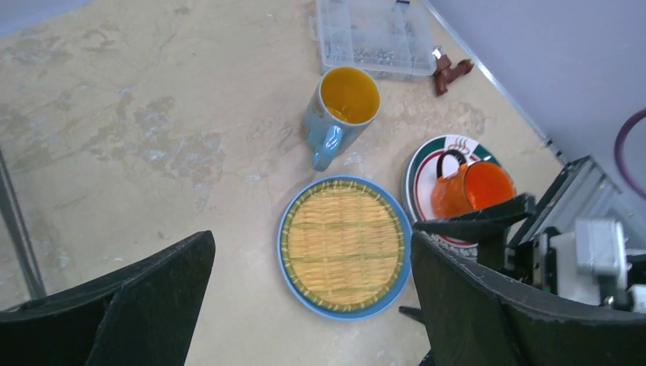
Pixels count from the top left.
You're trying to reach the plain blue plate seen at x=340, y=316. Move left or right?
Right, that's it.
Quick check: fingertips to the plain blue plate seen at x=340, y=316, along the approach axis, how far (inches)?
Close to 3.0 inches.
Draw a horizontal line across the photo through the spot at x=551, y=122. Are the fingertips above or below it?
The fingertips appear below the spot at x=551, y=122 in the photo.
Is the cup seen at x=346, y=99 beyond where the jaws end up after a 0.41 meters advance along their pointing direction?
no
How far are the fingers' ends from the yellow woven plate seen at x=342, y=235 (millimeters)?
Close to 326 millimeters.
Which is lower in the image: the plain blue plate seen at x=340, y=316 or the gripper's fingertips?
The plain blue plate seen at x=340, y=316 is lower in the image.
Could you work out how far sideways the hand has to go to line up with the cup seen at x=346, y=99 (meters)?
It comes to 0.034 meters right.
